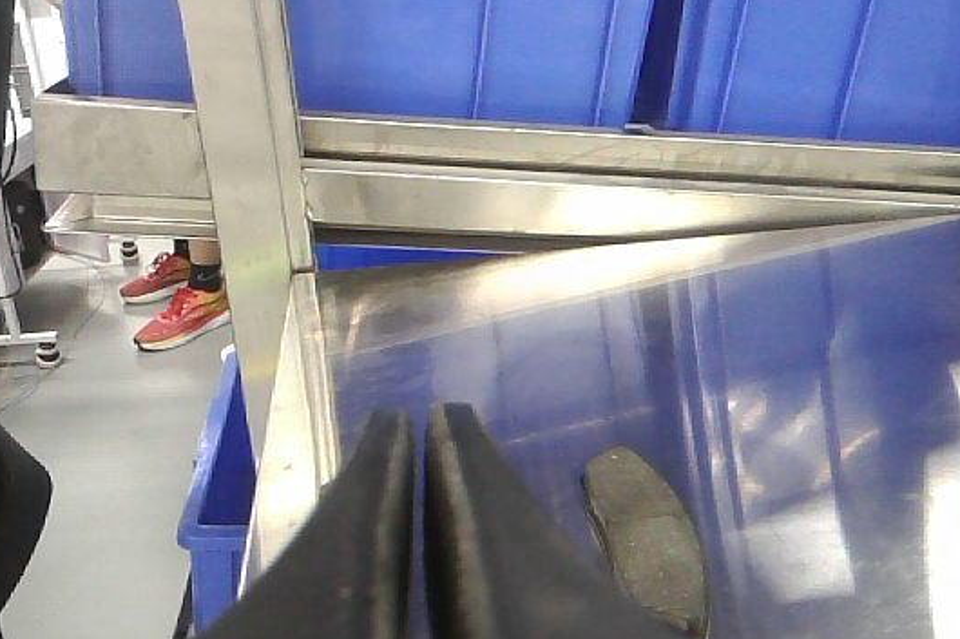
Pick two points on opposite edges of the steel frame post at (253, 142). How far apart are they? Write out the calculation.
Actual size: about 6.4 cm
Endpoints: (204, 151), (298, 135)
Apparent size = sqrt((298 - 204)^2 + (151 - 135)^2) = 95 px
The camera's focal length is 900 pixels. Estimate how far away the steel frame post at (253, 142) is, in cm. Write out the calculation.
Distance from the camera = focal length * actual size / apparent size = 900 * 6.4 / 95 = 60.6 cm
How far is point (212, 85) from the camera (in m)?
0.590
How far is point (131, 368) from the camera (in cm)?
218.6
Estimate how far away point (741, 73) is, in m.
0.719
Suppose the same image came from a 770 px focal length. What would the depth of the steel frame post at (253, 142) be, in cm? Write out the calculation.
Distance from the camera = focal length * actual size / apparent size = 770 * 6.4 / 95 = 51.9 cm
